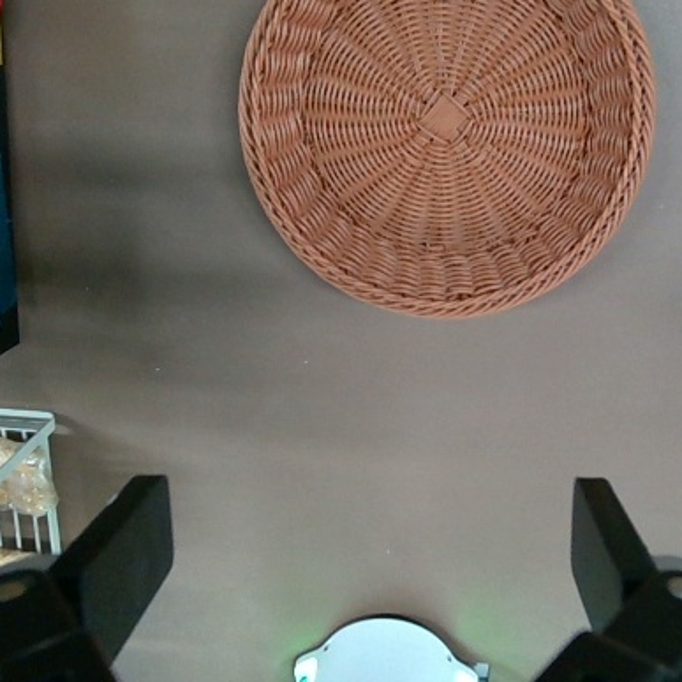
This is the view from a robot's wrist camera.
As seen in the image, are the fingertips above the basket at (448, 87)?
No.

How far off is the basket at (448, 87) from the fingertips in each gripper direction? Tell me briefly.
Travel 0.030 metres right, 0.128 metres up and 0.374 metres forward.

